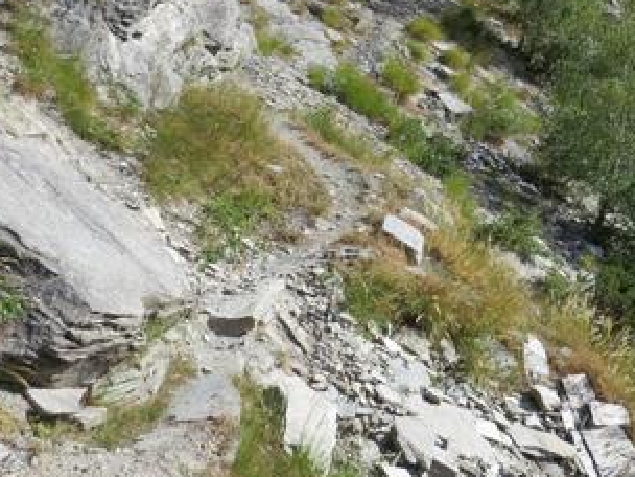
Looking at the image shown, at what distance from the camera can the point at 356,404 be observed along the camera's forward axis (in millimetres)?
6489

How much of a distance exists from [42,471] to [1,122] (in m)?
3.31

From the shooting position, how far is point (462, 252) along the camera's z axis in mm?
9083

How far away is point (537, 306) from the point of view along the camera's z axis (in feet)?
30.7

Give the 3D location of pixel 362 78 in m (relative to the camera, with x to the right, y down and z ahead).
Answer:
(0.88, -3.11, 14.12)

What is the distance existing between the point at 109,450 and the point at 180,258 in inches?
101

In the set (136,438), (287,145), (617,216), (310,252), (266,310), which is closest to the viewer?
(136,438)

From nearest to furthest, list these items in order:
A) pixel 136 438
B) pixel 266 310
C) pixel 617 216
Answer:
pixel 136 438
pixel 266 310
pixel 617 216

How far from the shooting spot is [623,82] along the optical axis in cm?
1403

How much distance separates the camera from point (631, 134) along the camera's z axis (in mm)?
13017

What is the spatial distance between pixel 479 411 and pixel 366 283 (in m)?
1.65

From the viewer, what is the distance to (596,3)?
19.1m

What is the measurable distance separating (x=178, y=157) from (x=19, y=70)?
1.87 m

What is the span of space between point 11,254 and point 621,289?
8952mm

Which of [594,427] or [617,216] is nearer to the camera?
[594,427]

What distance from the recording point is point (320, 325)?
717 centimetres

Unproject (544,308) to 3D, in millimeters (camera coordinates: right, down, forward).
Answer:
(2909, 888, 9378)

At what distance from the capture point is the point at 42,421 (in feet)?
16.6

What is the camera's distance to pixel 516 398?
7.58m

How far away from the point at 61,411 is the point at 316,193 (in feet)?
15.5

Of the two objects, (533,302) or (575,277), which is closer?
(533,302)

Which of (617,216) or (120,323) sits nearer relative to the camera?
(120,323)

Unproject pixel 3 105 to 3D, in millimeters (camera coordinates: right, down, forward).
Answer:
(-2826, -1234, 7019)
